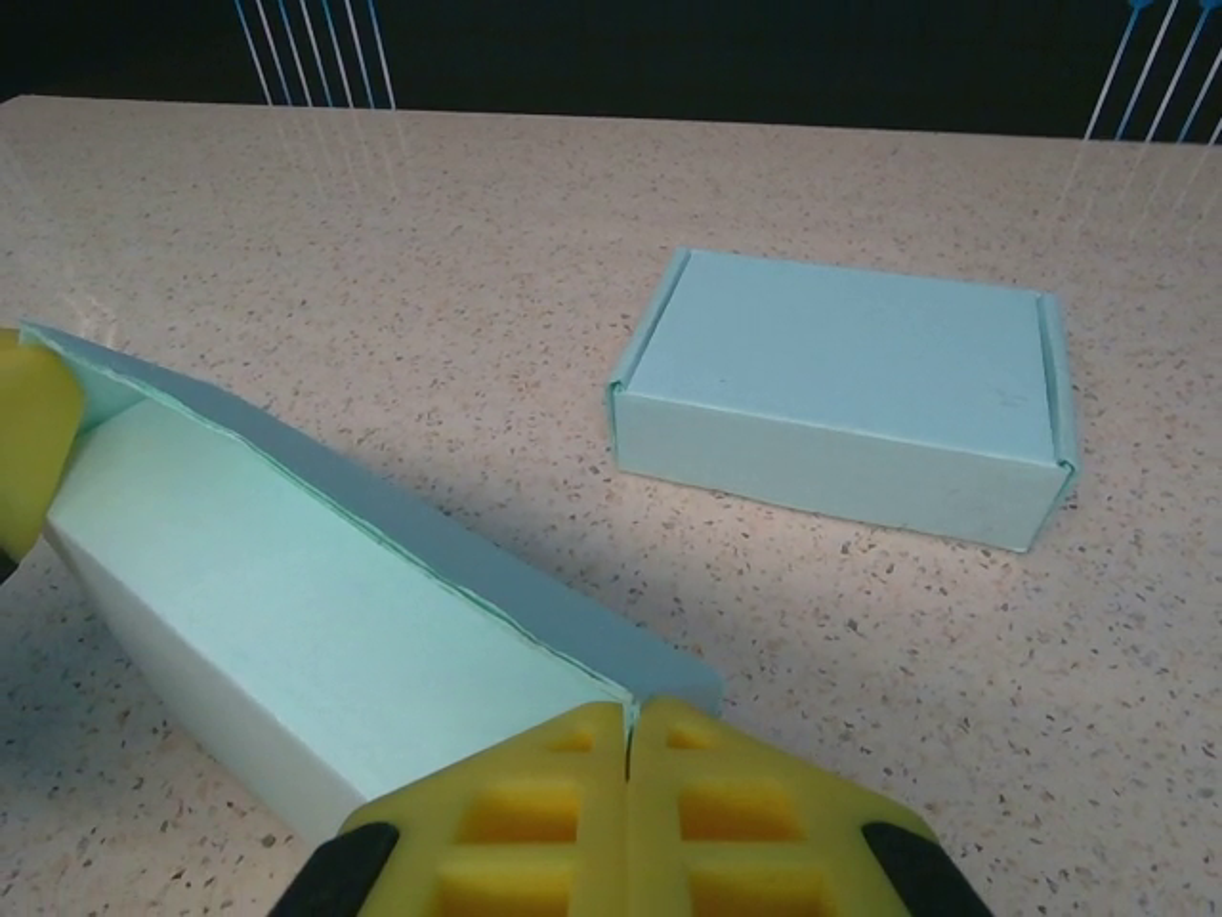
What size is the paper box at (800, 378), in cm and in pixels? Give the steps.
Real span ~ 15.2 cm
Endpoints: (628, 347), (1073, 429)
Span in the image = sqrt((1073 - 628)**2 + (429 - 347)**2) = 452 px
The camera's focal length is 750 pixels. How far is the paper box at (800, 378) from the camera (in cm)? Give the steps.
Distance = focal length * real span / span in the image = 750 * 15.2 / 452 = 25.2 cm
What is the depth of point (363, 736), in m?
0.109
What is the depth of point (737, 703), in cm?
22.2
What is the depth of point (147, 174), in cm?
52.1
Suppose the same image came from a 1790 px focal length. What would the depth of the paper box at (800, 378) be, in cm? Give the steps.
Distance = focal length * real span / span in the image = 1790 * 15.2 / 452 = 60.2 cm
